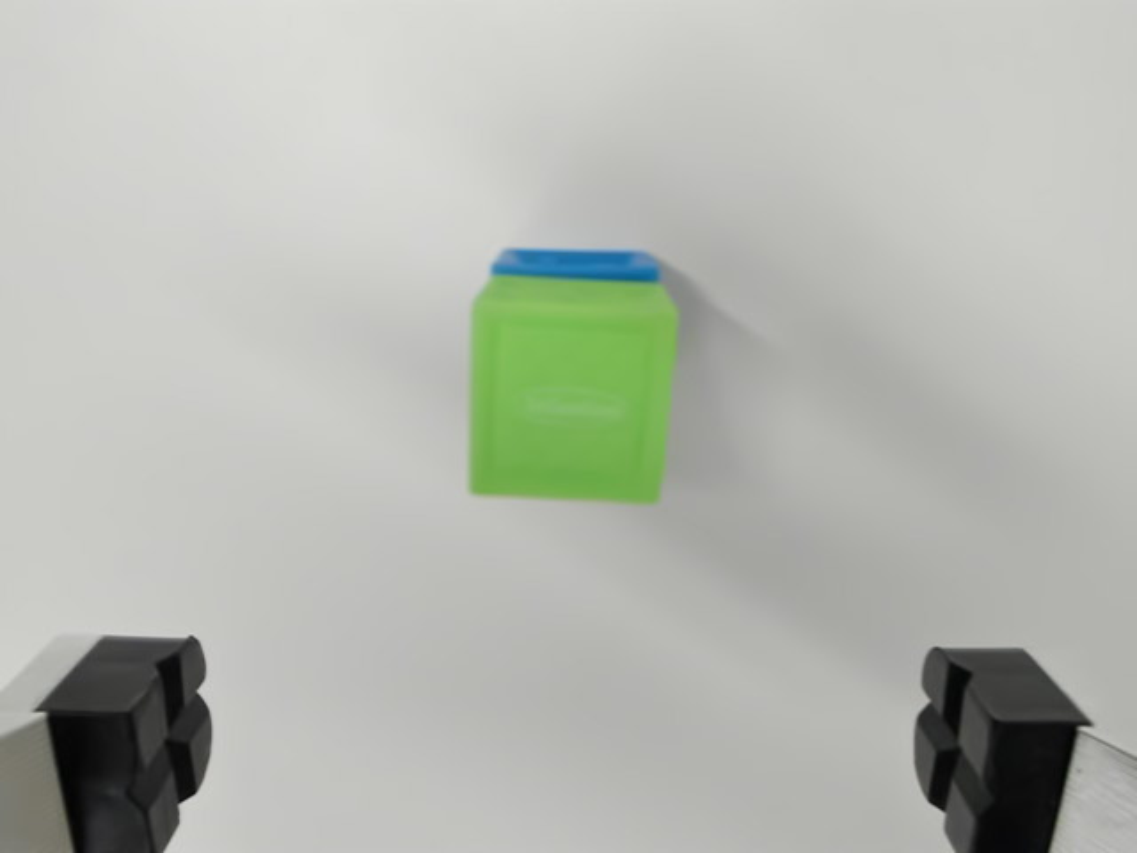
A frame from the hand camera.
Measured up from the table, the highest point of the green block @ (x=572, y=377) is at eleven centimetres.
